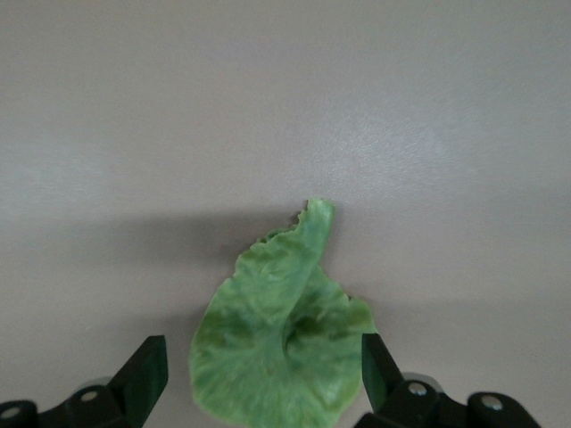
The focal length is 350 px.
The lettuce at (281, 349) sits 19.2 cm from the camera.
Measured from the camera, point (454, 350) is 19.9 cm away.
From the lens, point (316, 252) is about 19.0 cm away.
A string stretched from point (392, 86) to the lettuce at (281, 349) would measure 16.0 cm.
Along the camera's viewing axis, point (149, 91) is 20.2 cm out.
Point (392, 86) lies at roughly 19.2 cm from the camera.
